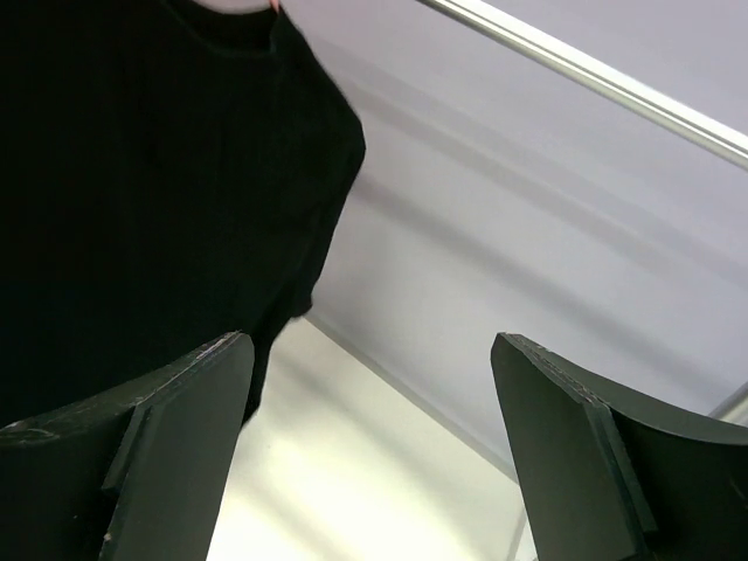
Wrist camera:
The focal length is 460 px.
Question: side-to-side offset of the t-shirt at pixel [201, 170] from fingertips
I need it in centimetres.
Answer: Left by 13.3 cm

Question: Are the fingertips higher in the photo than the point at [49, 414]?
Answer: Yes

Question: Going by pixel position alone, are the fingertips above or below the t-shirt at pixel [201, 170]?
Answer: Below

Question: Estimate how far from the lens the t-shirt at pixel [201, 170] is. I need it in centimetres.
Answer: 35.9 cm

